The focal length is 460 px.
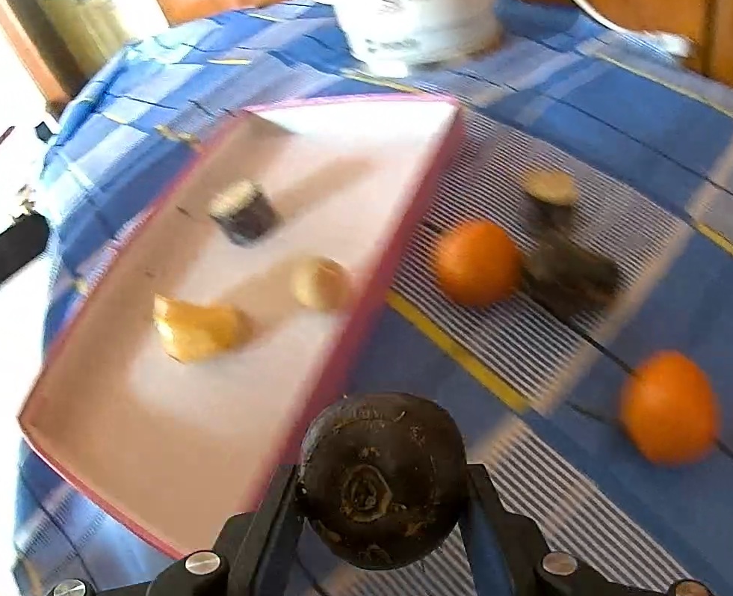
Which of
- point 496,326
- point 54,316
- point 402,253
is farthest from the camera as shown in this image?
point 54,316

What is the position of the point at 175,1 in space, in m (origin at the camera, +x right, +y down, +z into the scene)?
(-0.600, -0.956, 1.141)

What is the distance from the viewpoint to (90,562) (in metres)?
0.191

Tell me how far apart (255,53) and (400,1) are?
0.319m

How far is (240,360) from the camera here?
0.752ft

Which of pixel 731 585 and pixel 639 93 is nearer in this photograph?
pixel 731 585

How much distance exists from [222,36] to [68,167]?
36.0 cm

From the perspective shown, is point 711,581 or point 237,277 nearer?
point 711,581

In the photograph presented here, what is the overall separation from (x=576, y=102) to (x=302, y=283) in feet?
0.816

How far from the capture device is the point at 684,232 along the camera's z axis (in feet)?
0.693

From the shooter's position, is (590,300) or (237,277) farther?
(237,277)

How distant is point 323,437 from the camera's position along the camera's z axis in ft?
0.350

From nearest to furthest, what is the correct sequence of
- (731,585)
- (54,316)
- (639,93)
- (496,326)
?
(731,585) < (496,326) < (639,93) < (54,316)

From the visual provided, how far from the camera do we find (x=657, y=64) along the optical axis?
32.3cm

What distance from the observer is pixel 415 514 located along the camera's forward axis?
0.317ft

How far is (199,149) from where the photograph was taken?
39.9 cm

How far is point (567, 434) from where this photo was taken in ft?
0.550

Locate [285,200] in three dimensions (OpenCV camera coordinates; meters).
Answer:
(-0.055, -0.067, 0.306)

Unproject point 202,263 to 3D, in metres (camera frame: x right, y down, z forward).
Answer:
(-0.107, -0.024, 0.289)

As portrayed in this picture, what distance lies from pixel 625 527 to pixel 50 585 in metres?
0.319

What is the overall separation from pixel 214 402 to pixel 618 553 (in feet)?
0.640

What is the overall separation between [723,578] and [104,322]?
1.208 ft

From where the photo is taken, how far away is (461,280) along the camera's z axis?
195mm
